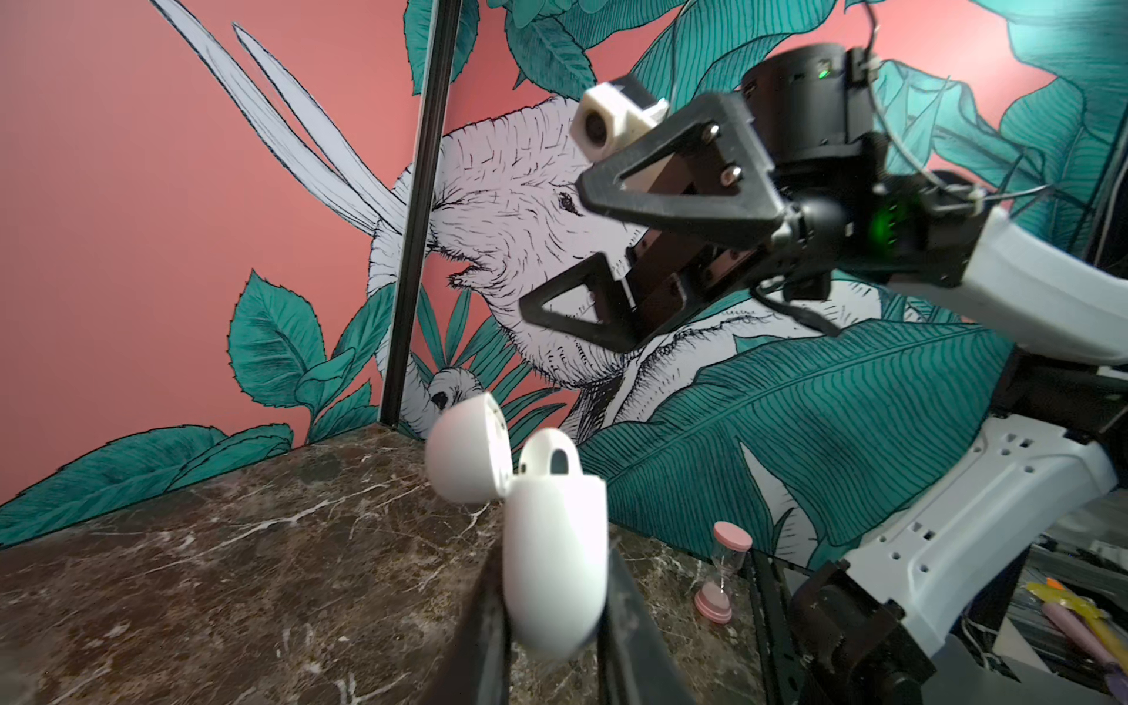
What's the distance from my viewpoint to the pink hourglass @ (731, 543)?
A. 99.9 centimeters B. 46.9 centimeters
B. 46.9 centimeters
